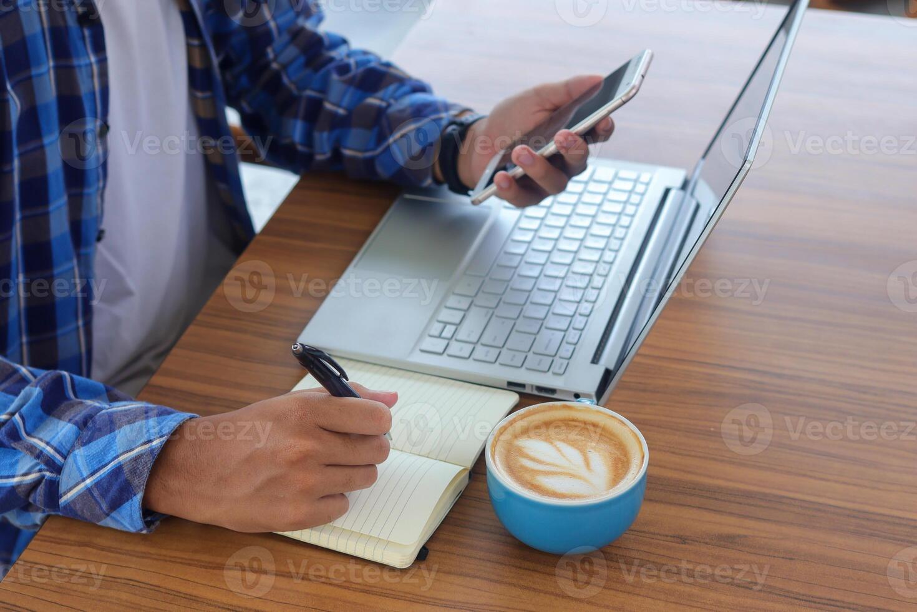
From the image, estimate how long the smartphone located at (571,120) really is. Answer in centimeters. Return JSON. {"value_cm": 16}
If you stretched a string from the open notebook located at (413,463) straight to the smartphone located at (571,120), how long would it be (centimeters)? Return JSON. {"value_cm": 29}
